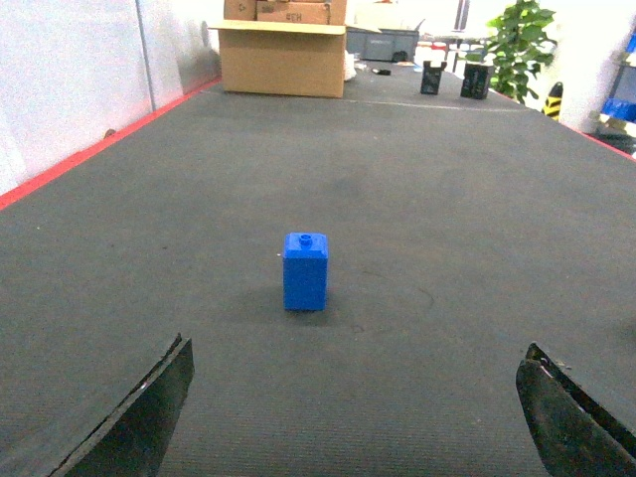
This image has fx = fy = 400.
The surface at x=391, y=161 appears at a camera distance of 34.8 in.
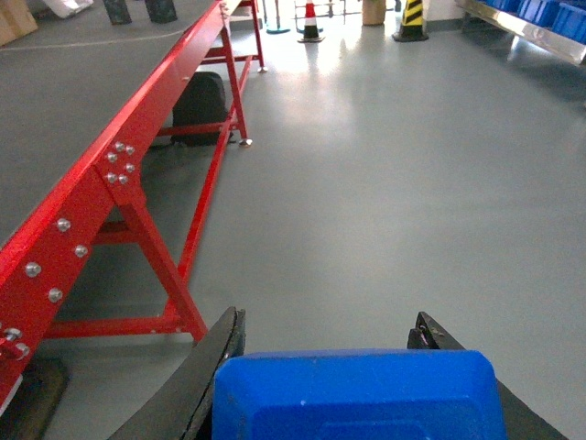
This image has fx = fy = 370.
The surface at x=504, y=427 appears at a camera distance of 2.4 in.
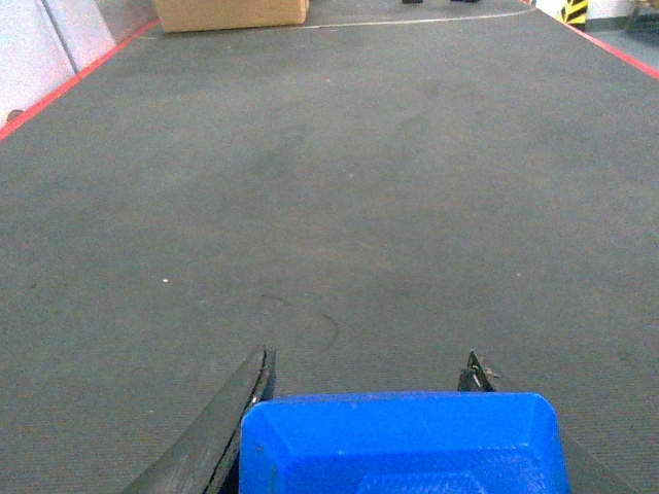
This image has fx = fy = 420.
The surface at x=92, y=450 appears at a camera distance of 12.3 in.
